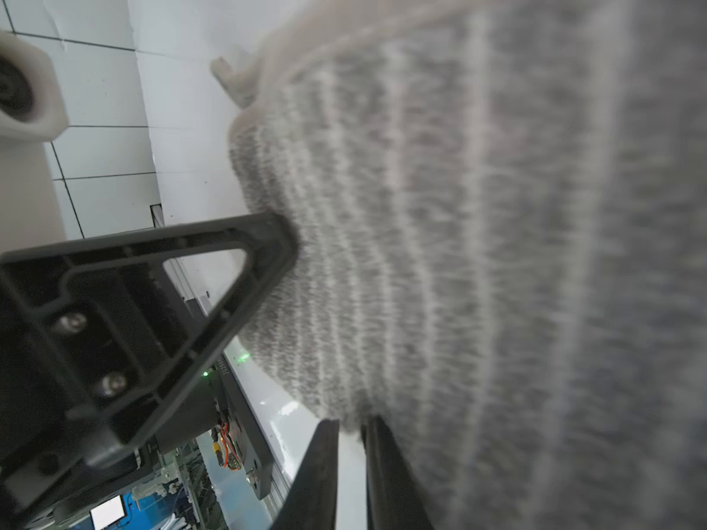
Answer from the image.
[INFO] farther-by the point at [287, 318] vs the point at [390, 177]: 56 millimeters.
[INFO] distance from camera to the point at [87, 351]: 86 millimeters.
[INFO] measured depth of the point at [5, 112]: 94 millimeters.
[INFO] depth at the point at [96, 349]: 87 millimeters.
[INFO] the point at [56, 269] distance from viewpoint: 83 millimeters.
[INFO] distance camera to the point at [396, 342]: 77 millimeters.
